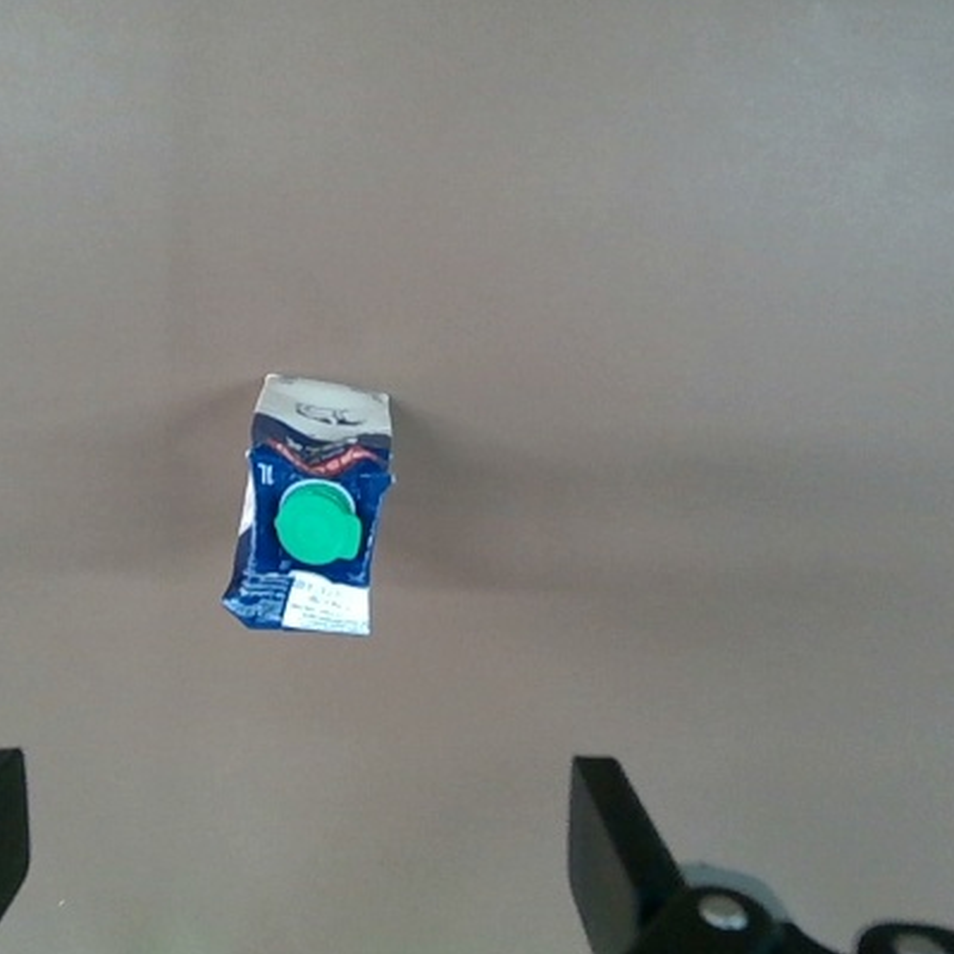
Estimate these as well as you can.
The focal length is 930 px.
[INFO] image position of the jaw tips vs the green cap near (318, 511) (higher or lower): lower
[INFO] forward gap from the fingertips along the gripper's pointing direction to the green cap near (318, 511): 21.4 centimeters
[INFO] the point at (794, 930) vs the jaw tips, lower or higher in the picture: lower
